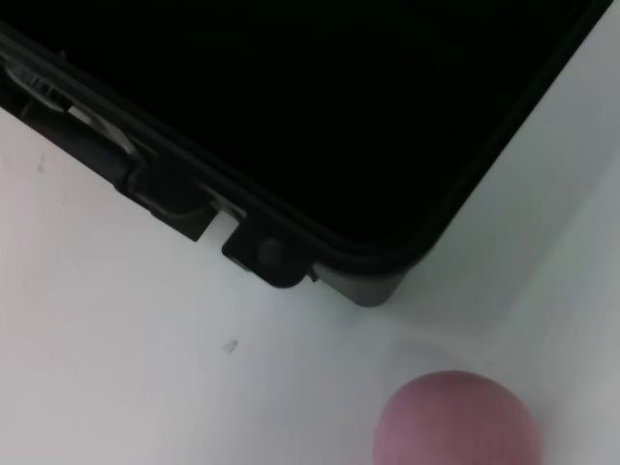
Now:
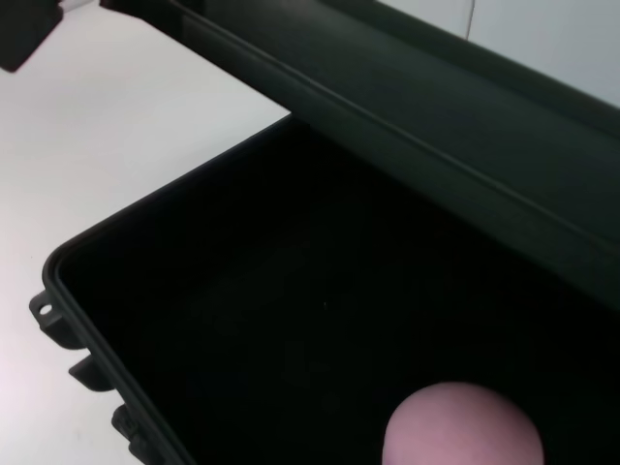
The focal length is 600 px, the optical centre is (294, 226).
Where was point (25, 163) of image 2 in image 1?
out of view
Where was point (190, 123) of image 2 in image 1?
out of view
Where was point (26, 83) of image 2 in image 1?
out of view
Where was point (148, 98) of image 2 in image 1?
out of view
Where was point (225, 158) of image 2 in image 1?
out of view
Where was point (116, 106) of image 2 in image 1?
out of view
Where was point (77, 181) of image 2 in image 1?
out of view
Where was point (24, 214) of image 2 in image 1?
out of view
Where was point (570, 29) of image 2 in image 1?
out of view
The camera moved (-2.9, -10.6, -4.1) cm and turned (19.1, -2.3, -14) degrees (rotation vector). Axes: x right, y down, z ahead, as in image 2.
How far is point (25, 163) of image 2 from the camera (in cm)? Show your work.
In image 1: out of view, so can't triangulate
Depth by eye ≈ 48.9 cm
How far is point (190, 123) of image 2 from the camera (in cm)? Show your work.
In image 1: out of view, so can't triangulate
Depth by eye ≈ 50.8 cm
